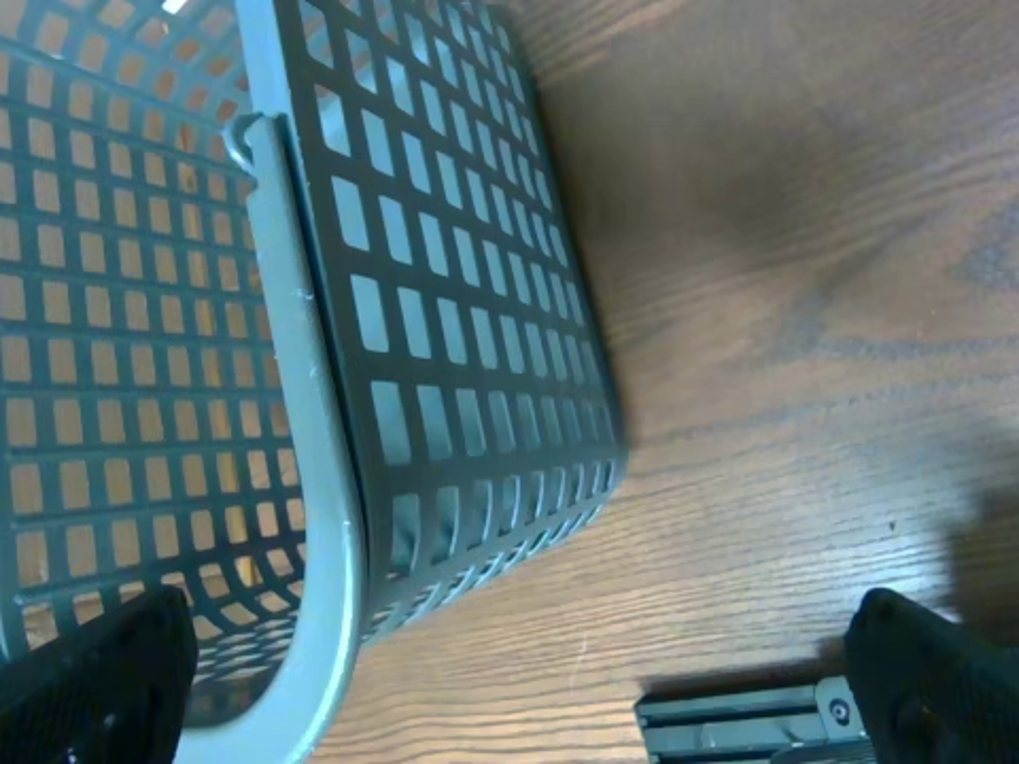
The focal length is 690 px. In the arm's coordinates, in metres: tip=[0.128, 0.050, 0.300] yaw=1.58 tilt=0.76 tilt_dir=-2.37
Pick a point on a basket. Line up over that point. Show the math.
Basket: pixel (266, 404)
Spot straight below the gripper: (842, 486)
Error right in the image ≈ -0.356 m
Error up in the image ≈ 0.042 m
Image right, in the arm's axes = (cos(yaw), sin(yaw)) = (cos(1.58), sin(1.58)) = (-0.009, 1.000)
Image up, in the arm's axes = (-sin(yaw), cos(yaw)) = (-1.000, -0.009)
Move = error right · image right + error up · image up = -0.356 · (-0.009, 1.000) + 0.042 · (-1.000, -0.009) = (-0.039, -0.356) m
Target = tip + move = (0.128, 0.050) + (-0.039, -0.356) = (0.089, -0.306) m
Length of the move = √((-0.039)² + (-0.356)²) = 0.358 m
Lined up to begin with (within 0.02 m)? 0.358 ≥ 0.02, so no
